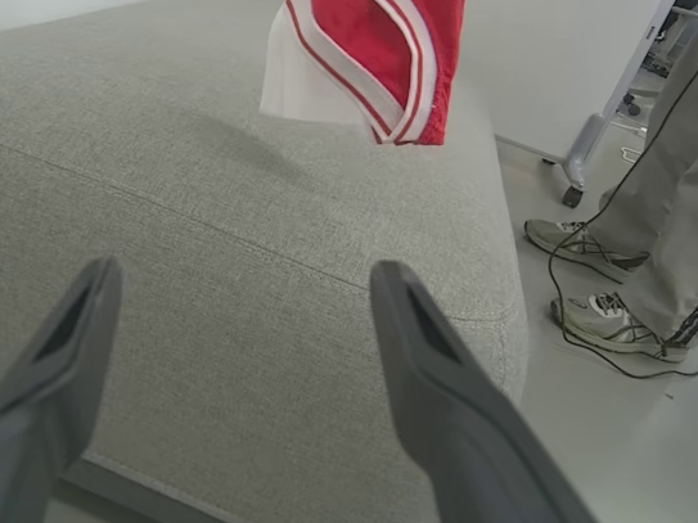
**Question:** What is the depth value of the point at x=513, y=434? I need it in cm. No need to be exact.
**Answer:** 9 cm

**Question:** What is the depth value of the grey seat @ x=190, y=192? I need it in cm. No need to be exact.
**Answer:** 42 cm

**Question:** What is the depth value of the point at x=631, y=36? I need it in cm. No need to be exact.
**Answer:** 179 cm

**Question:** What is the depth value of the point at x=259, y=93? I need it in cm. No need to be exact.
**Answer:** 56 cm

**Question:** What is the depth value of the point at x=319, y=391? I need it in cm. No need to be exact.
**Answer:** 42 cm

